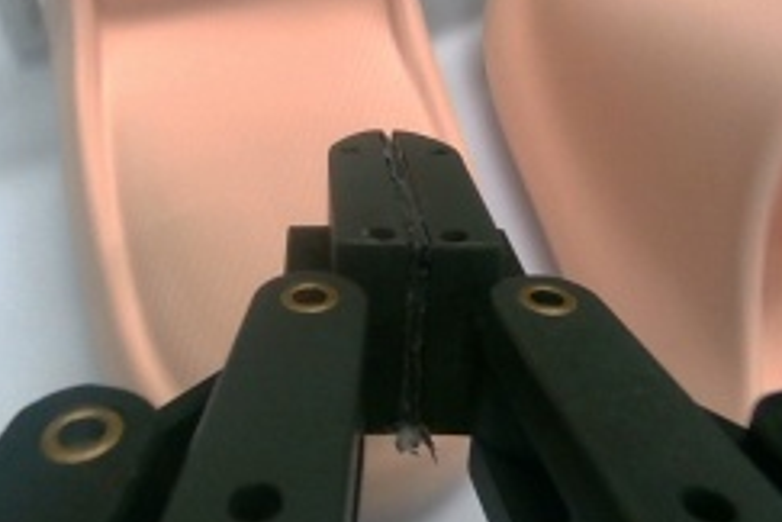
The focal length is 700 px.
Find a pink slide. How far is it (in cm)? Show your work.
Pixel: (239, 27)
Edge pixels: (73, 117), (438, 79)
Size in pixels = √((438 - 73)² + (117 - 79)²) = 367 px
True size ≈ 10.1 cm
Depth = focal length × true size / size in pixels = 700 × 10.1 / 367 = 19.3 cm
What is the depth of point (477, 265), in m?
0.083
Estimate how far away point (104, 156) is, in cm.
17.7
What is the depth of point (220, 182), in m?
0.179
